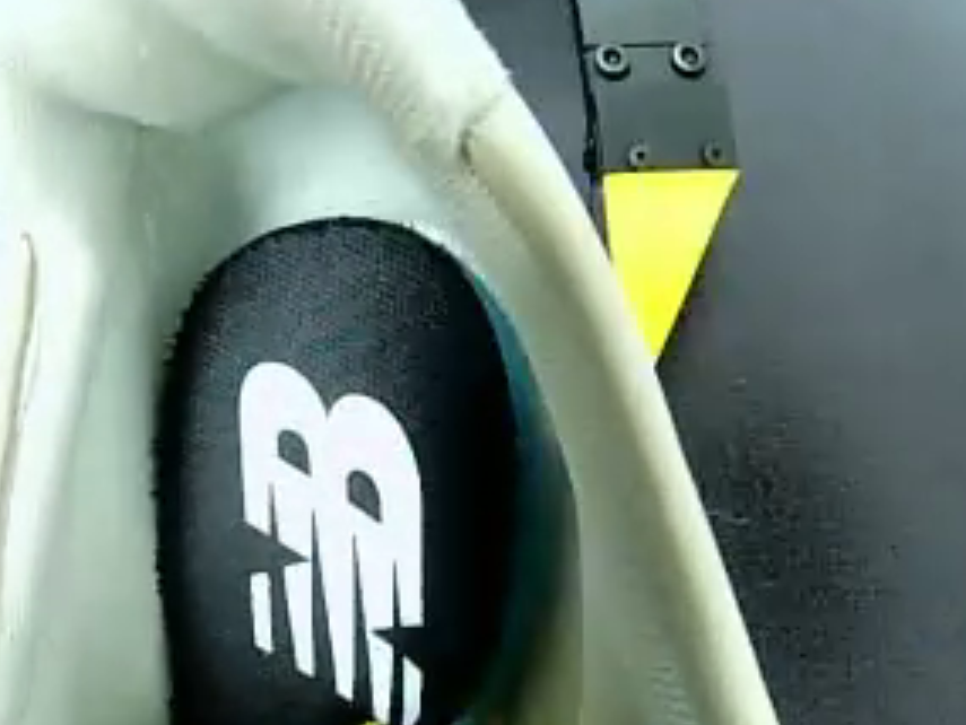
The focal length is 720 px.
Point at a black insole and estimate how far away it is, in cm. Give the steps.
Position in the image: (333, 418)
Opposite edges: (157, 506), (513, 506)
Span in the image = 513 - 157 = 356 px
True span ≈ 5.4 cm
Distance from the camera = focal length · true span / span in the image = 720 · 5.4 / 356 = 10.9 cm
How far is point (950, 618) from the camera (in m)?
0.12
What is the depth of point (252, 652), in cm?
10.6
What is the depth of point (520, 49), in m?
0.16
